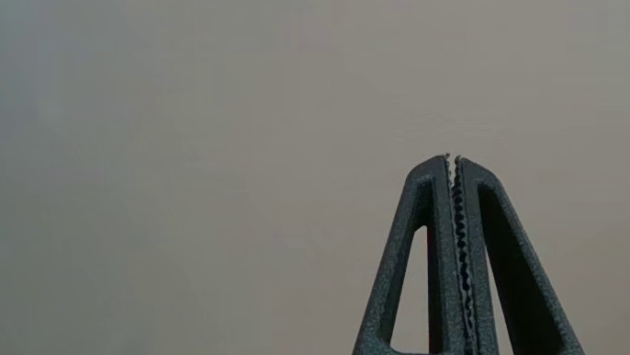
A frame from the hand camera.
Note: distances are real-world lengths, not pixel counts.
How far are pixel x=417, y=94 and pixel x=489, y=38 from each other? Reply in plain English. Best guess: 7.6 centimeters.
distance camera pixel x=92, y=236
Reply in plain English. Pixel x=92, y=236 sits about 65.5 centimeters away.
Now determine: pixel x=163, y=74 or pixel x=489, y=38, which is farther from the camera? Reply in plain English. Pixel x=163, y=74 is the more distant one.
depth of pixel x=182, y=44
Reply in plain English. 54.1 centimeters.
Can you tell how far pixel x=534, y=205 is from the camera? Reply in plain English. Pixel x=534, y=205 sits about 53.1 centimeters away.
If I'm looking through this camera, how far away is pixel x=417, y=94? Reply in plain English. That's 51.1 centimeters.
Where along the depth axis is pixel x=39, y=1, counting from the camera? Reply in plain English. Maybe 55.3 centimeters.
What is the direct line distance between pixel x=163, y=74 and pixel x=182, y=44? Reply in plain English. Roughly 3.4 centimeters.
